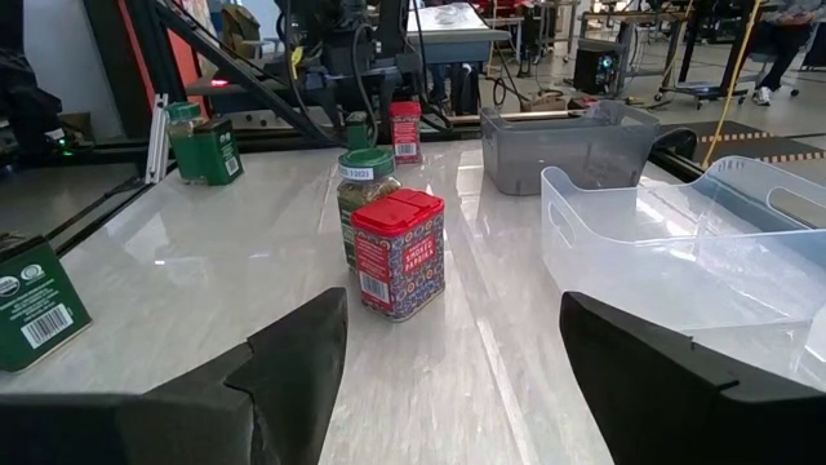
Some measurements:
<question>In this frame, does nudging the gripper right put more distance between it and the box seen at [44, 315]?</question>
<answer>yes</answer>
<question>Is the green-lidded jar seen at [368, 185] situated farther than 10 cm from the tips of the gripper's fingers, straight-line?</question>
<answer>yes</answer>
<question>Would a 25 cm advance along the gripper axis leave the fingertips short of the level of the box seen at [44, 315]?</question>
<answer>no</answer>
